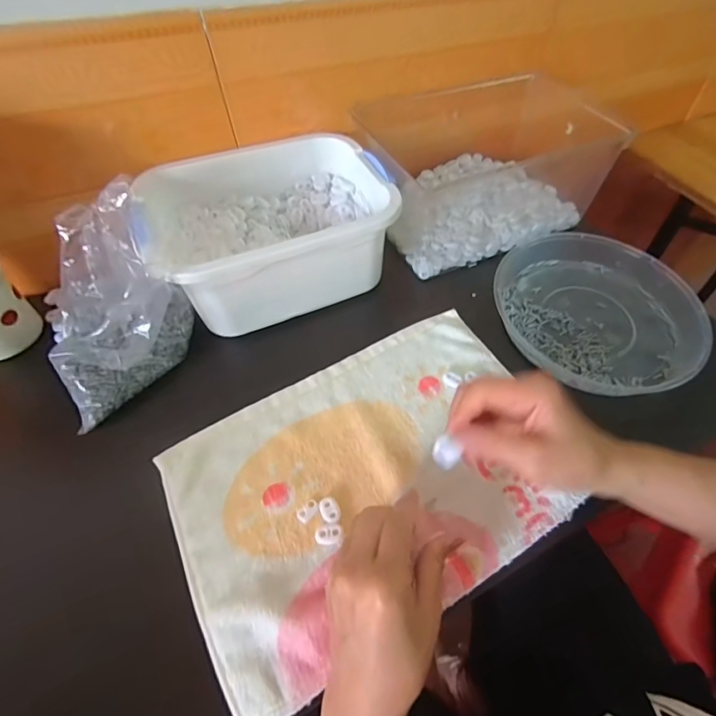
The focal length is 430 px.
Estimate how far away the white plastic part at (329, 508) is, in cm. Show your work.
Edges: (329, 497), (329, 524)
True size ≈ 2.3 cm
Size in the image = 524 − 497 = 27 px
Distance = focal length × true size ÷ size in the image = 430 × 2.3 ÷ 27 = 36.6 cm
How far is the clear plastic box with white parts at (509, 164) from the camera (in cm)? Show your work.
Edges: (401, 197), (629, 128)
True size ≈ 33.0 cm
Size in the image = √((629 − 401)² + (197 − 128)²) = 238 px
Distance = focal length × true size ÷ size in the image = 430 × 33.0 ÷ 238 = 59.6 cm
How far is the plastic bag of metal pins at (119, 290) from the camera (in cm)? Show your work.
Edges: (57, 216), (145, 389)
True size ≈ 17.9 cm
Size in the image = √((145 − 57)² + (389 − 216)²) = 194 px
Distance = focal length × true size ÷ size in the image = 430 × 17.9 ÷ 194 = 39.7 cm
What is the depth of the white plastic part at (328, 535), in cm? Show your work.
Edges: (314, 535), (342, 535)
True size ≈ 2.3 cm
Size in the image = 342 − 314 = 28 px
Distance = focal length × true size ÷ size in the image = 430 × 2.3 ÷ 28 = 35.3 cm
